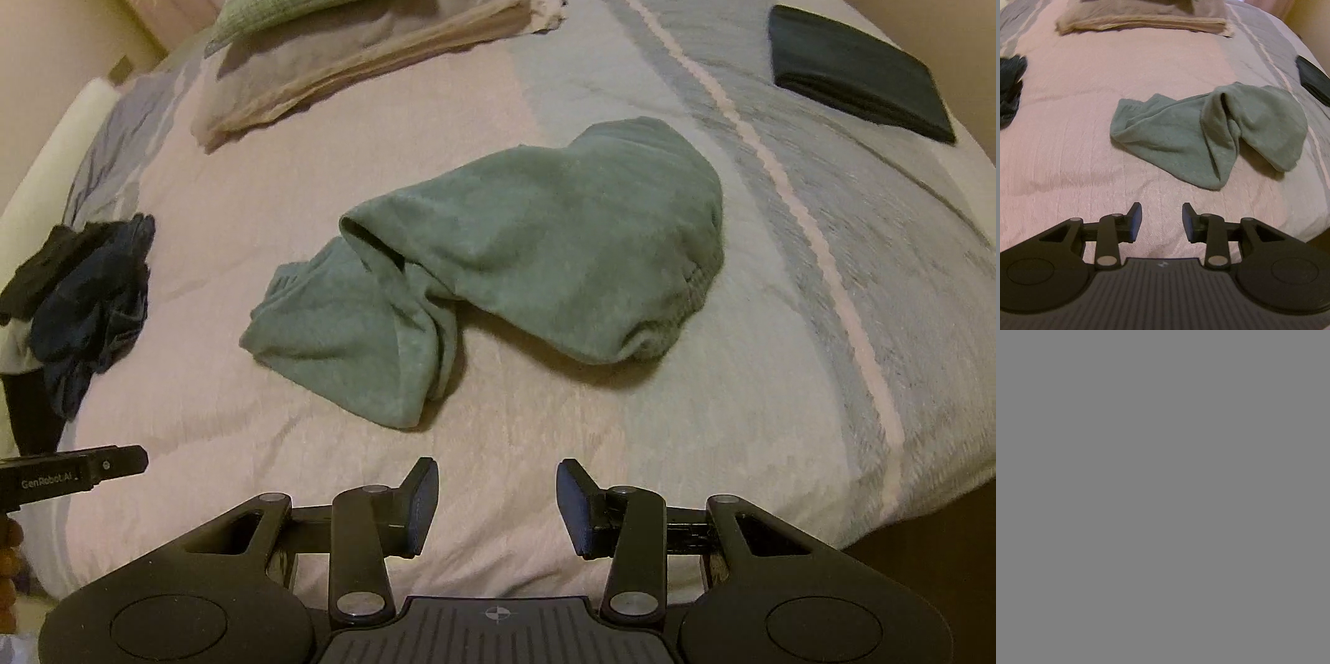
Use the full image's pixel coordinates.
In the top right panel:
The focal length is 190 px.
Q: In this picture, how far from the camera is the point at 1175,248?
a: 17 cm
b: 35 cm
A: b
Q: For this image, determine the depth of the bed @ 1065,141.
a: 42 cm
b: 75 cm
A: a
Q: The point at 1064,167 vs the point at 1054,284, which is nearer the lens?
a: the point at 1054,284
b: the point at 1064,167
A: a
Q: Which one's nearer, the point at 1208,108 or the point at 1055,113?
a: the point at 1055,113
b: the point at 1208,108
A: b
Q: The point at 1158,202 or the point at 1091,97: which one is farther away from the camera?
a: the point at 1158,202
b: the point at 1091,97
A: b
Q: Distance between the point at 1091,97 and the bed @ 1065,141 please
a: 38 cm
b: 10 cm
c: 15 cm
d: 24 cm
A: c
